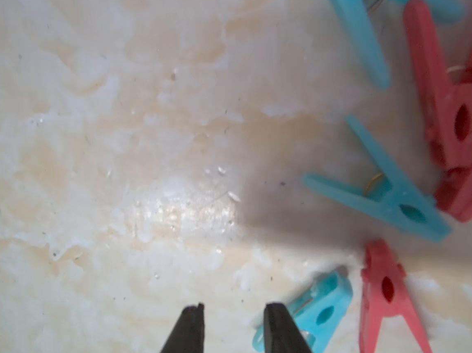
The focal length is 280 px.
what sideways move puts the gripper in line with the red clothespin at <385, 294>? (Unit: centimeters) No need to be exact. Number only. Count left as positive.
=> -6
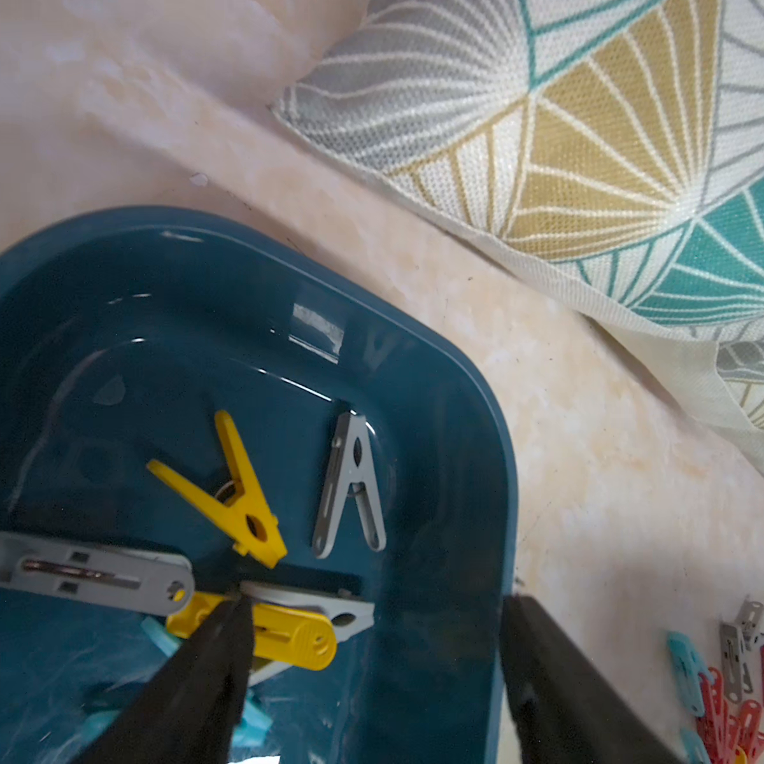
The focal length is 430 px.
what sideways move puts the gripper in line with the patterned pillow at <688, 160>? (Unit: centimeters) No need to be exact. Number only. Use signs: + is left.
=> -11
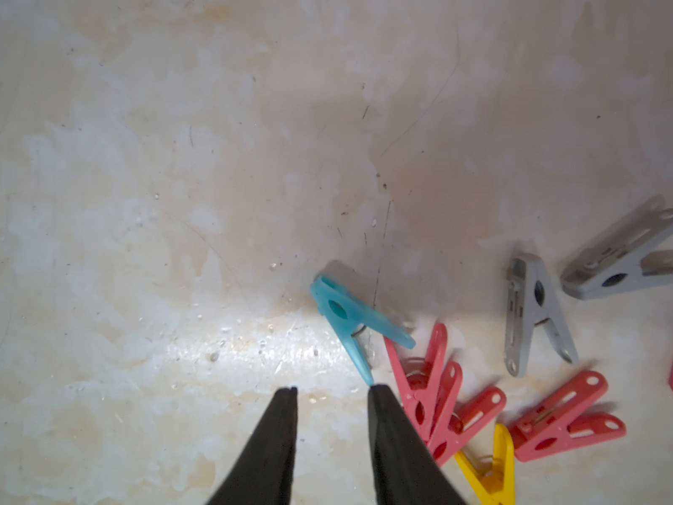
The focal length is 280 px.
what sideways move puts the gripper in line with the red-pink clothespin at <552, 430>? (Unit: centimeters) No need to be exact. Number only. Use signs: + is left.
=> -11
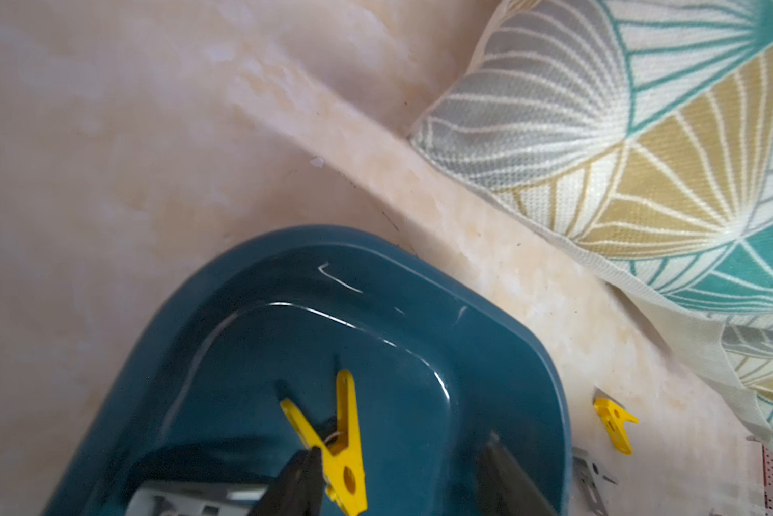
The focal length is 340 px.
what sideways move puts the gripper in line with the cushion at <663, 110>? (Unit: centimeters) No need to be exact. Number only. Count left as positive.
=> -9
